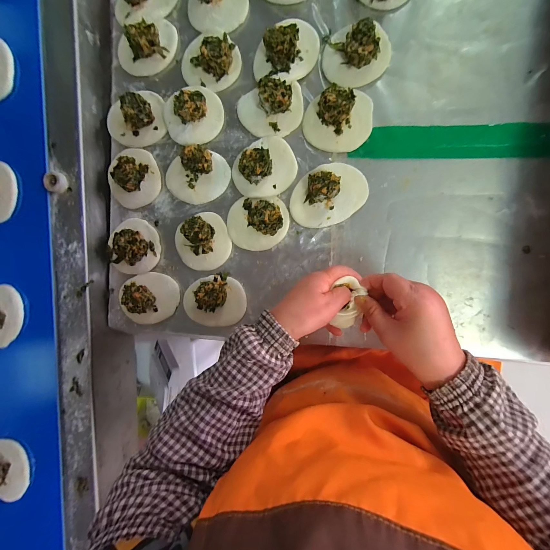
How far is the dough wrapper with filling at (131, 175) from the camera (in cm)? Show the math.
Edges: (134, 148), (134, 209)
Actual size ≈ 9.4 cm
Size in the image = 209 - 148 = 61 px
Focal length ≈ 260 px
Depth = focal length * actual size / size in the image = 260 * 9.4 / 61 = 40.1 cm
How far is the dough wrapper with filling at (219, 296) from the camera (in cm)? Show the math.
Edges: (183, 300), (246, 300)
Actual size ≈ 9.5 cm
Size in the image = 246 - 183 = 63 px
Depth = focal length * actual size / size in the image = 260 * 9.5 / 63 = 39.2 cm
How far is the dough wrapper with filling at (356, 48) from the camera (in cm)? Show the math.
Edges: (360, 19), (359, 87)
Actual size ≈ 9.0 cm
Size in the image = sqrt((360 - 359)^2 + (87 - 19)^2) = 68 px
Depth = focal length * actual size / size in the image = 260 * 9.0 / 68 = 34.4 cm
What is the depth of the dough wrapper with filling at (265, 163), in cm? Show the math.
Edges: (232, 167), (298, 167)
Actual size ≈ 9.4 cm
Size in the image = 298 - 232 = 66 px
Depth = focal length * actual size / size in the image = 260 * 9.4 / 66 = 37.0 cm
